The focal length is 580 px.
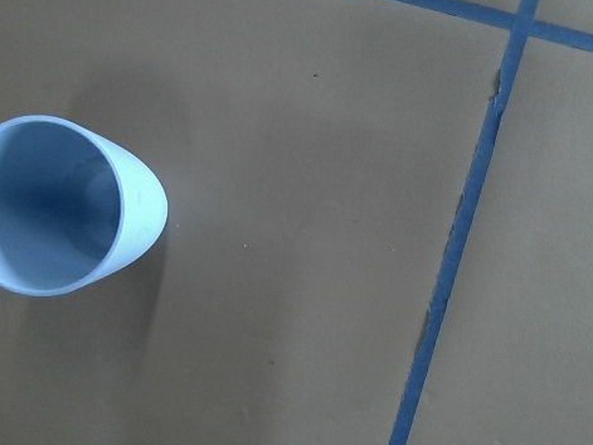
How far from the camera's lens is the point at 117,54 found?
35.9 cm

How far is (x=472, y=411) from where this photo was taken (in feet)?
1.143

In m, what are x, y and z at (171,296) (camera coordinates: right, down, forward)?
(-0.077, 0.046, 0.360)

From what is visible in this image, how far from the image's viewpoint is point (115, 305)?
36.2 cm

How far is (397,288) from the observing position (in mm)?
350

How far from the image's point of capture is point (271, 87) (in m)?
0.353

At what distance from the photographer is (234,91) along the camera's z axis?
354mm

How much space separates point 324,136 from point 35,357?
226 millimetres

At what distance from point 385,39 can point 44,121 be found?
0.198 metres

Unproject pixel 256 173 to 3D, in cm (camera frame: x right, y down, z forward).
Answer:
(-2.4, -3.0, 35.4)

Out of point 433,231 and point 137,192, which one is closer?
point 137,192

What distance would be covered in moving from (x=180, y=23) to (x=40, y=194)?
0.431 feet

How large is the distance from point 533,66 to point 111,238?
271mm

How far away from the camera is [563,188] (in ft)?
1.122

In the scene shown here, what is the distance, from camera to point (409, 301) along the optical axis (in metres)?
0.350

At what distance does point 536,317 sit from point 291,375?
15.1 centimetres

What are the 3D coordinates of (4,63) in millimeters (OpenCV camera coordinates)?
(-181, -98, 364)

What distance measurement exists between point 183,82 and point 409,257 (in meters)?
0.174

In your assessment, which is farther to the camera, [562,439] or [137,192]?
[562,439]

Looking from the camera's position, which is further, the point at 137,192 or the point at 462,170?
the point at 462,170

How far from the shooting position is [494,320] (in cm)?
34.6
